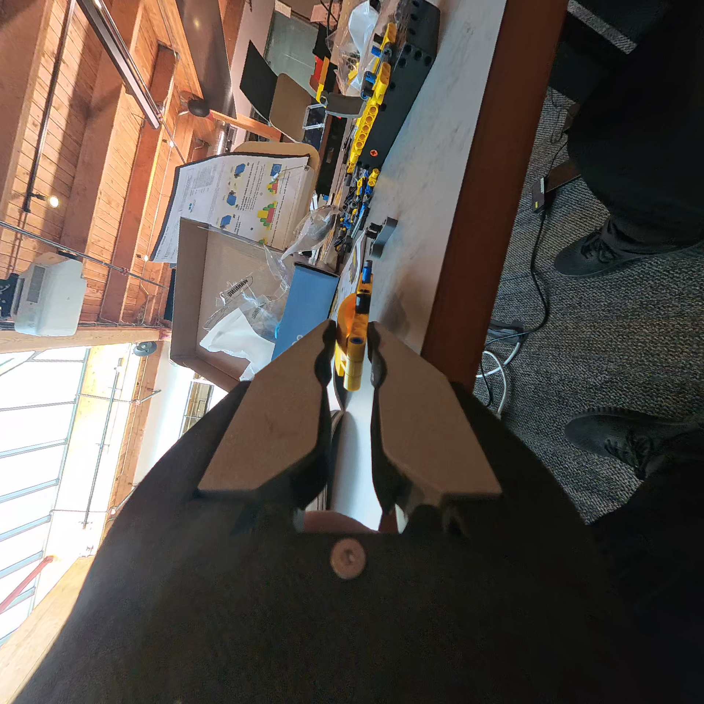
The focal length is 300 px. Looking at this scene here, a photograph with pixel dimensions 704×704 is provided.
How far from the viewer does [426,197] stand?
168 millimetres

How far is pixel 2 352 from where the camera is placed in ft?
8.39

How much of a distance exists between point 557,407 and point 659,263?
1.262 feet

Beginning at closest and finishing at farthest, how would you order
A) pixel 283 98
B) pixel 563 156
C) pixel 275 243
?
pixel 275 243, pixel 563 156, pixel 283 98

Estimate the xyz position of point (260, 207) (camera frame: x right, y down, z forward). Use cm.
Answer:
(-21.2, -33.6, 68.7)

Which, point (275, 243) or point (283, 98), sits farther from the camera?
point (283, 98)

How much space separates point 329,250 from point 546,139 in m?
1.01

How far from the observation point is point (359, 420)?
0.619ft

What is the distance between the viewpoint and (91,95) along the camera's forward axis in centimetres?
368.0

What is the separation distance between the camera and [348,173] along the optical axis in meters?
0.49

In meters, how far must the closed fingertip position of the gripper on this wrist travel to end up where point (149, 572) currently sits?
0.12

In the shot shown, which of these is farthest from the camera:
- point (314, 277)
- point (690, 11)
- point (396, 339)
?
point (314, 277)

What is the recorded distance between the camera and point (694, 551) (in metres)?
0.16

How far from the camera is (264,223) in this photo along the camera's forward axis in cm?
67.9

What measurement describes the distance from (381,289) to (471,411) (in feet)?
0.45

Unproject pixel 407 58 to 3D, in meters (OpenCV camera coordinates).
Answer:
(0.039, -0.207, 0.208)

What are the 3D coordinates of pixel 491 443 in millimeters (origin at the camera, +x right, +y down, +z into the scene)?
(35, 23, 75)

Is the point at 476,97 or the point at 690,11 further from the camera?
the point at 690,11

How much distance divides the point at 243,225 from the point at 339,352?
0.67 meters

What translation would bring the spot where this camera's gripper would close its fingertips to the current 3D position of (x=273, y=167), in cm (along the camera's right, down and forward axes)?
(-18.3, -41.8, 54.0)

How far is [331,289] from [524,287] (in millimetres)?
858

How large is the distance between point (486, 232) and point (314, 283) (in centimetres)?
24.7

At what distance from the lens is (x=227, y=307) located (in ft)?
1.30

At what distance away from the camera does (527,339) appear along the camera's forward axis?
2.995 ft

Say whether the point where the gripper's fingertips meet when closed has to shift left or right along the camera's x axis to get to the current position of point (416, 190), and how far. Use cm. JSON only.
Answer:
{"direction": "right", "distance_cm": 4.1}

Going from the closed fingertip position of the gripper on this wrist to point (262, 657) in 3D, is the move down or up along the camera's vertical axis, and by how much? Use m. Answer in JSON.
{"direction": "down", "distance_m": 0.056}

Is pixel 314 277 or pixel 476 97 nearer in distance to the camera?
pixel 476 97
